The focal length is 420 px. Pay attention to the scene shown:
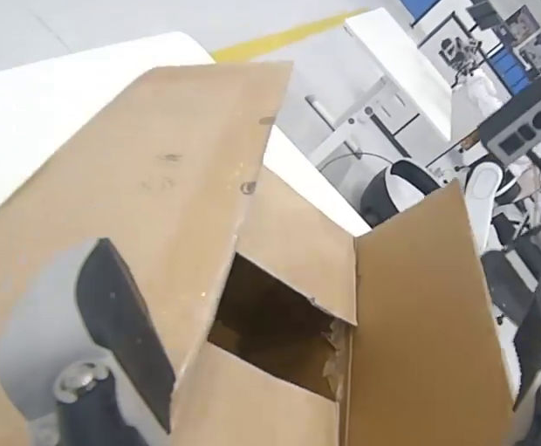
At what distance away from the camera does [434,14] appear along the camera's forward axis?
18.801 feet

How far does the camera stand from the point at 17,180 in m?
0.408

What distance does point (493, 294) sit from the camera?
277mm

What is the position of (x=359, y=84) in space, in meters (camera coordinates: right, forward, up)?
(0.735, 3.427, 1.140)

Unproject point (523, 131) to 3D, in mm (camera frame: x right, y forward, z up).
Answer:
(197, 306, 73)

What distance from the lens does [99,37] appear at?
167.0 centimetres

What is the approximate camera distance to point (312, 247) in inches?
14.39

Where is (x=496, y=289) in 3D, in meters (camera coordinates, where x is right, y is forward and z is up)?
(0.160, 0.275, -0.047)

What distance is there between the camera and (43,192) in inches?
8.88

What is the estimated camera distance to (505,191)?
6.293ft

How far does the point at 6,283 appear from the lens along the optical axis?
0.182 metres

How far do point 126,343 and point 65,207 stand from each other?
0.140m

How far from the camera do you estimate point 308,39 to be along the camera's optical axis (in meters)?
3.243
